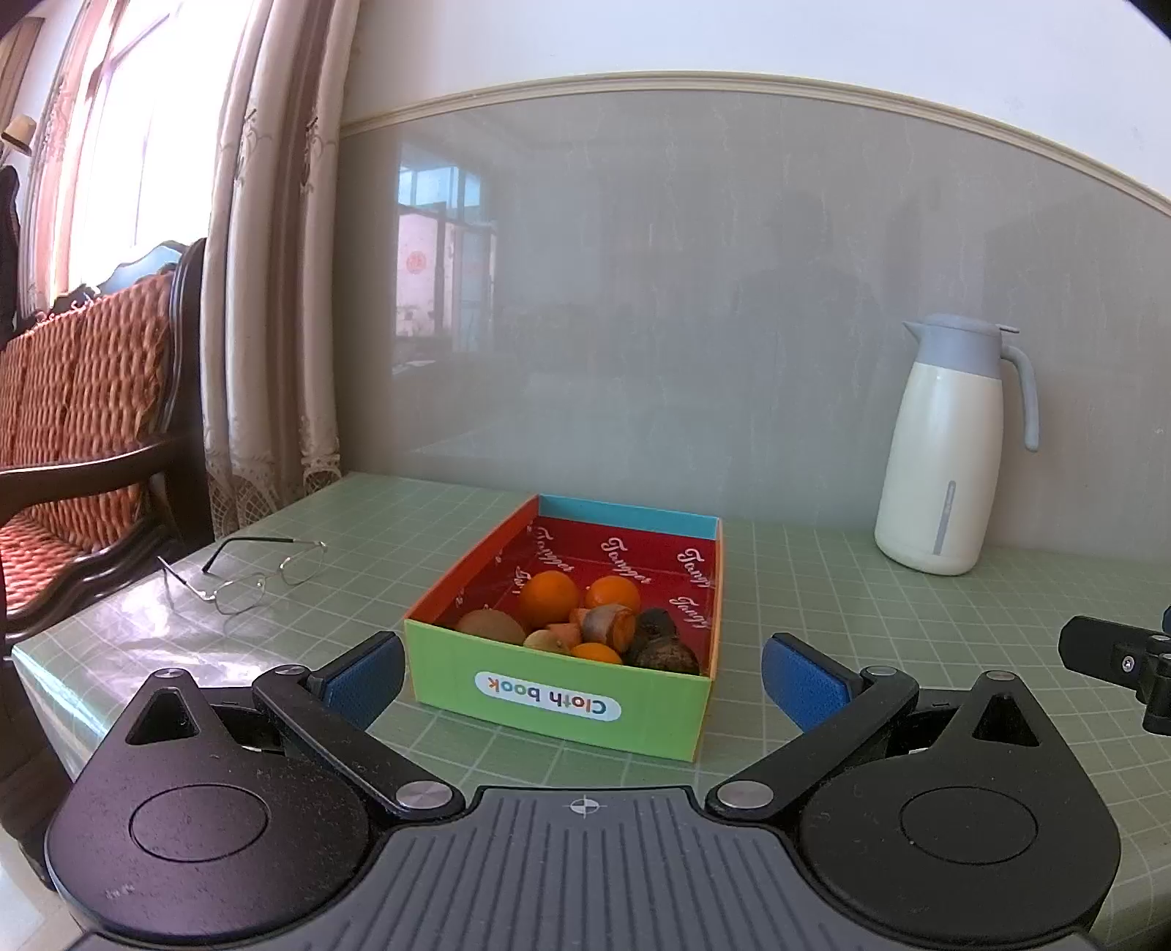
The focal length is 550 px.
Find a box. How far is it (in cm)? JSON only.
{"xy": [567, 698], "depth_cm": 26.9}
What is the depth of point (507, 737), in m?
0.282
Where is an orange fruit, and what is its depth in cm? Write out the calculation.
Pixel: (550, 595)
Endpoints: (518, 606), (578, 590)
Size in the image = √((578 − 518)² + (606 − 590)²) = 62 px
Actual size ≈ 4.3 cm
Distance = focal length × actual size ÷ size in the image = 550 × 4.3 ÷ 62 = 38.1 cm
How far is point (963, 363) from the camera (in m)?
0.439
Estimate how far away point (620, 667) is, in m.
0.255
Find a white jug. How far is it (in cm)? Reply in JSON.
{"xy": [949, 431], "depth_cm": 45.6}
